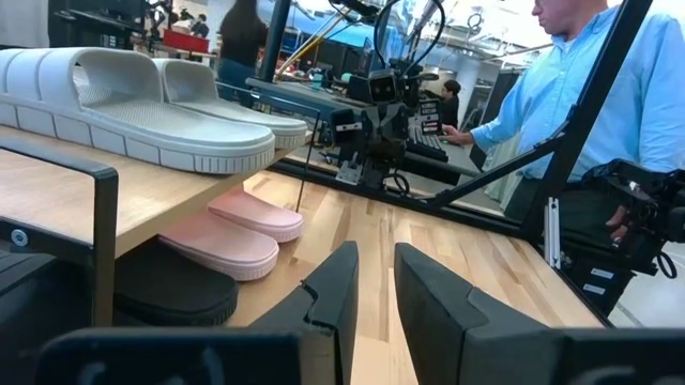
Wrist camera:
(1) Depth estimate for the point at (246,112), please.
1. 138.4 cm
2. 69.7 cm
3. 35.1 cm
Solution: 3.
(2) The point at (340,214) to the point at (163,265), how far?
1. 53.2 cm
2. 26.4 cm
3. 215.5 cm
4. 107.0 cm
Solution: 2.
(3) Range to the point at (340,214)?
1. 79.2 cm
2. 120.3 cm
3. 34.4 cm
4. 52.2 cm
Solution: 4.
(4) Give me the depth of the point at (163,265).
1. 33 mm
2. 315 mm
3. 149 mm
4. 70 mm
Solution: 2.
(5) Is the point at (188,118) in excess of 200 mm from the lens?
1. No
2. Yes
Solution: 2.
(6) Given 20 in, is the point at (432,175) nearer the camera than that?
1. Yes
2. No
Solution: 2.
